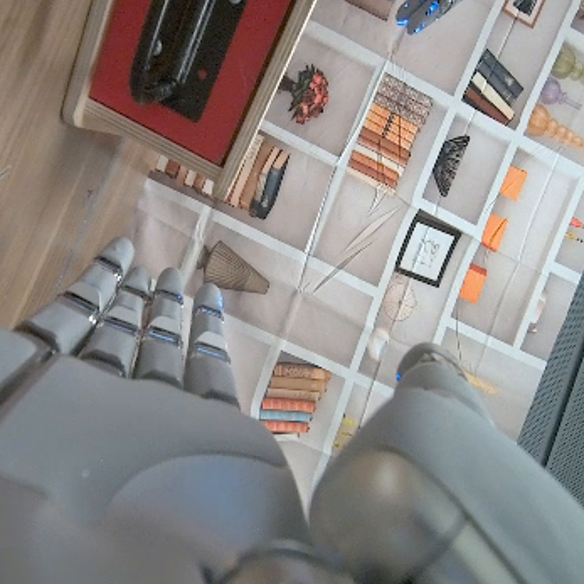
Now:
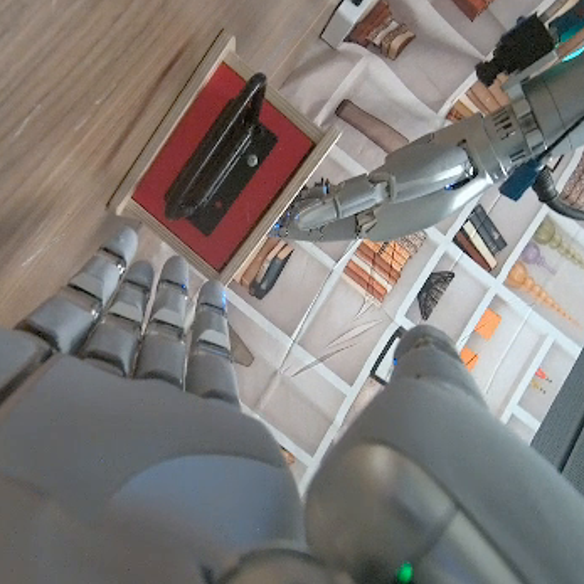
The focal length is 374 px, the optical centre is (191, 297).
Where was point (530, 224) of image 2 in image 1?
[547, 58]
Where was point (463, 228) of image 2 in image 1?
[472, 82]
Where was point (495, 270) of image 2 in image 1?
[513, 121]
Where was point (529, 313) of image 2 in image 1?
[556, 160]
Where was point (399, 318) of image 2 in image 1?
[417, 201]
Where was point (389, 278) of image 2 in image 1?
[399, 160]
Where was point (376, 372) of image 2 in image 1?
[401, 265]
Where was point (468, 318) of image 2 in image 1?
[491, 182]
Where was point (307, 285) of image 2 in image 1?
[311, 191]
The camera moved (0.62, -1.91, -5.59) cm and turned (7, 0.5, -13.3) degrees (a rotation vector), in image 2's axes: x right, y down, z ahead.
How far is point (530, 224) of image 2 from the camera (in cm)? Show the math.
Match in image 1: (547, 58)
Lens distortion: small, but non-square pixels can throw off triangulation
Depth by eye ~ 82.1 cm
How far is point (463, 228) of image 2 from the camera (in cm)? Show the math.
Match in image 1: (472, 82)
Lens distortion: small, but non-square pixels can throw off triangulation
Depth by eye ~ 80.3 cm
